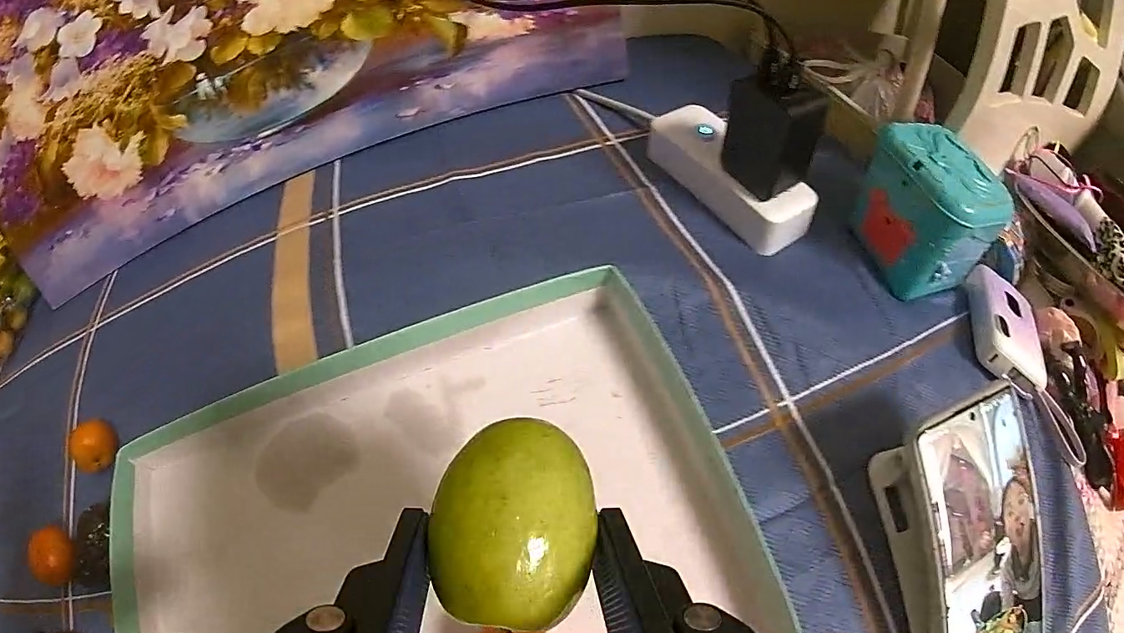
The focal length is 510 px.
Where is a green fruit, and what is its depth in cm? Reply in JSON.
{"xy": [511, 539], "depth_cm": 9.7}
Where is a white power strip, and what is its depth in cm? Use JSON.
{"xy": [682, 139], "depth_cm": 27.9}
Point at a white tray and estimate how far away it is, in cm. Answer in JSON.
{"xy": [247, 508], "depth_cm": 23.1}
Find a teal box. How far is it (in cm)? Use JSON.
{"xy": [924, 218], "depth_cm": 19.2}
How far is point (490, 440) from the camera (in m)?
0.113
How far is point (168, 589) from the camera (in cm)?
21.5
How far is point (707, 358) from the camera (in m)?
0.235
